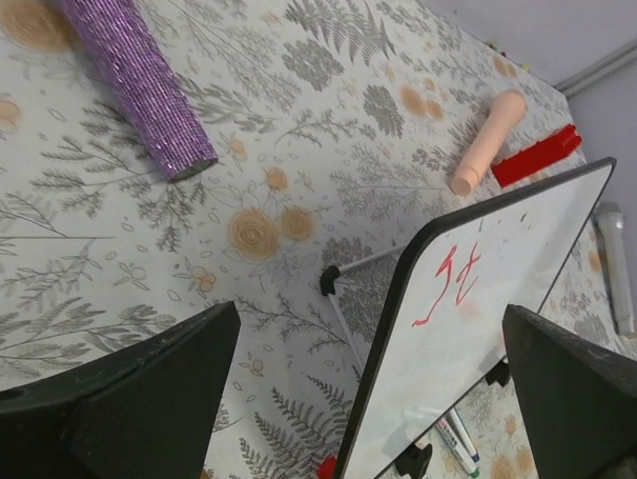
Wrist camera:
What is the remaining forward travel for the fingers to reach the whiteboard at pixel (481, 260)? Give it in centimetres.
7.3 centimetres in the pointing direction.
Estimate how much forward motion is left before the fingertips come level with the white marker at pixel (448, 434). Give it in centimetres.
It's 5.1 centimetres.
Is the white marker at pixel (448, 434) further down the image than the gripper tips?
Yes.
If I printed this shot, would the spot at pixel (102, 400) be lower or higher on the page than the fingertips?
In the shot, the spot at pixel (102, 400) appears lower than the fingertips.
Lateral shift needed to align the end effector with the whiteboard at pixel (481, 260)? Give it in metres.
0.060 metres right.
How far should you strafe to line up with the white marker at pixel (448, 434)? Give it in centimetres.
6.6 centimetres right, roughly.
